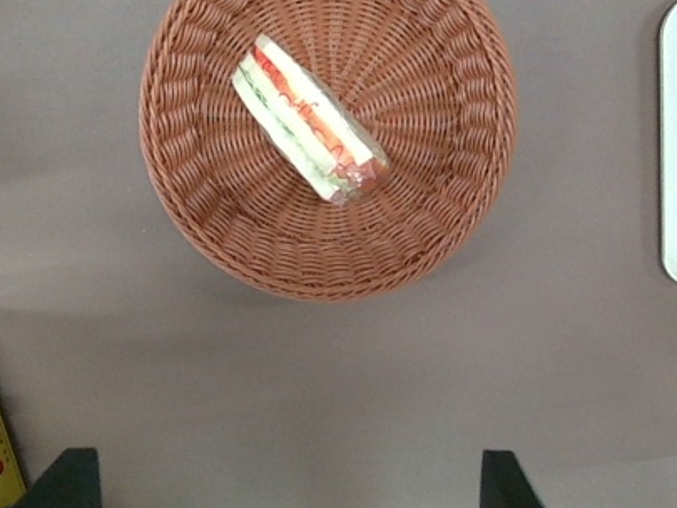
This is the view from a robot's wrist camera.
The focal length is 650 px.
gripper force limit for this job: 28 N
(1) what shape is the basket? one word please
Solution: round
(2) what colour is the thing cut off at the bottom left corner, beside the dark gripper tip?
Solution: mostly yellow
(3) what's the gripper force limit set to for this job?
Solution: the gripper force limit is 28 N.
(4) Of the sandwich at pixel column 306, row 119 and the surface at column 198, row 106, which has the smaller depth?
Solution: the sandwich at pixel column 306, row 119
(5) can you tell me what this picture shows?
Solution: a wrapped sandwich sits in a woven basket on a grey surface, with dark gripper tips at the bottom edge and parts of a white object and a yellow object at the sides.
